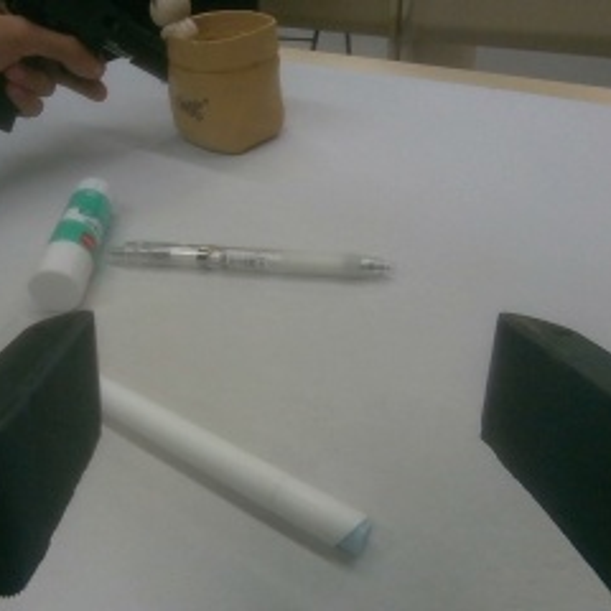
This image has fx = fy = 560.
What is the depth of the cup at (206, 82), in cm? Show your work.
Physical size ≈ 7.5 cm
Edges: (168, 86), (278, 77)
Size in the image = √((278 - 168)² + (86 - 77)²) = 110 px
Depth = focal length · physical size / size in the image = 560 · 7.5 / 110 = 38.2 cm
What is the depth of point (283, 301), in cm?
26.0
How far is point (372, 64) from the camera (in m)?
0.57
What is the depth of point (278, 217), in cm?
32.0
